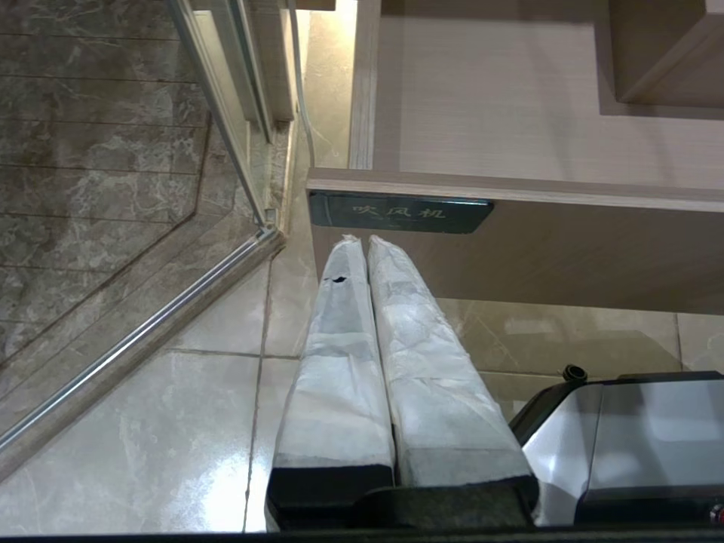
Operator: Locate a small dark label with one point.
Robot: (x=401, y=212)
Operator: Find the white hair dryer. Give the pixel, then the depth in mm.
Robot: I don't see a white hair dryer.
Operator: How far is pixel (x=107, y=223) to pixel (x=176, y=338)?
Robot: ~176 millimeters.
